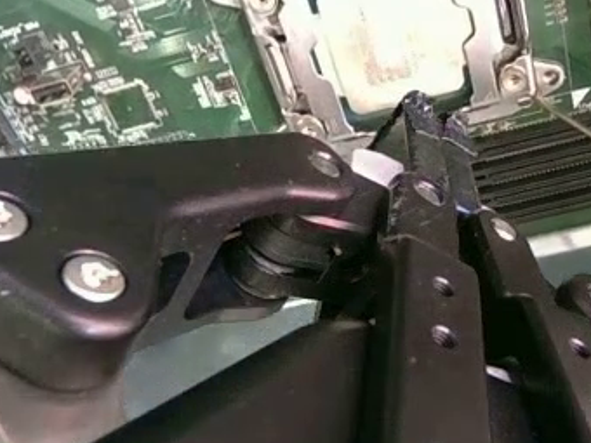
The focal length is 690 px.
The real-world distance between the spot at pixel [270, 32] and the spot at pixel [162, 63] is approximately 3.9 cm.
Measured point to point, the spot at pixel [278, 28] and the spot at pixel [79, 410] are 16.4 cm apart.
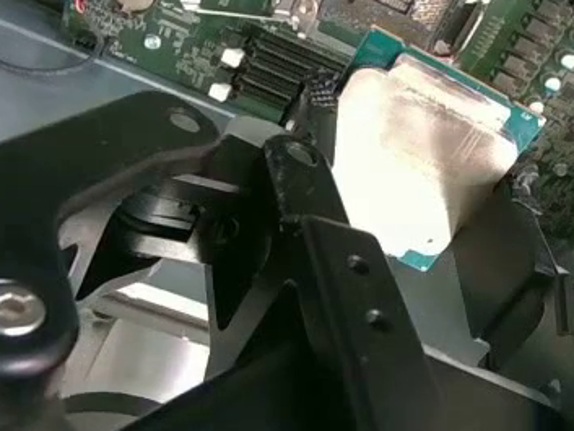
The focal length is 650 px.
The real-world distance between the spot at pixel [277, 347] and the spot at pixel [345, 348] is approximately 1.1 cm.
Measured point to point, the spot at pixel [477, 223] and the spot at pixel [444, 420] are 8.3 cm apart.
